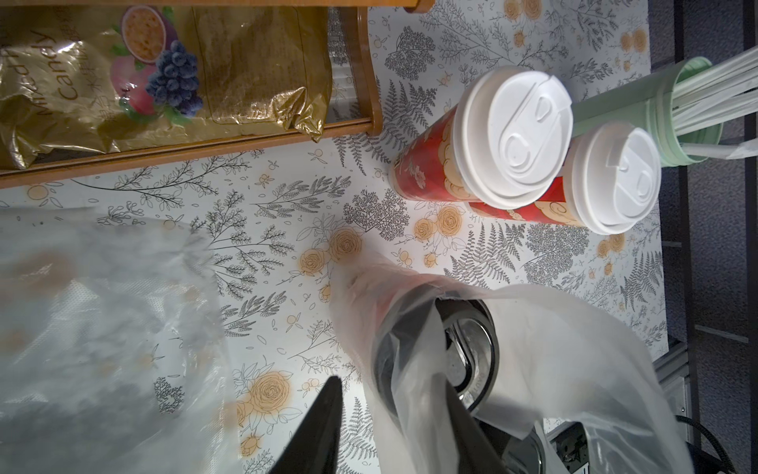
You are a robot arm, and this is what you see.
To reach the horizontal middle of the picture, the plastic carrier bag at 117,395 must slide right.
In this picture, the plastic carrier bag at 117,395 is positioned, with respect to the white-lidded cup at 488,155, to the left.
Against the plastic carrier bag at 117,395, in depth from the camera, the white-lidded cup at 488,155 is closer.
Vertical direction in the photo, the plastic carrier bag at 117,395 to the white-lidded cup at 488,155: up.
